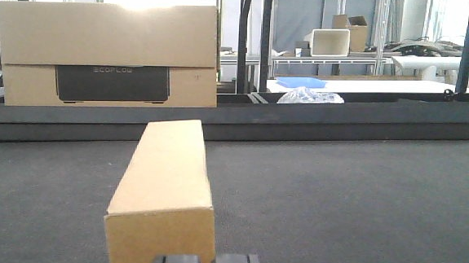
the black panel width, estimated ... 7.5 cm.
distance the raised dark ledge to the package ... 82.6 cm.
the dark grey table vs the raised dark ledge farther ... The raised dark ledge.
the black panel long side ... 24.4 cm.
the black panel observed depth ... 89.9 cm.
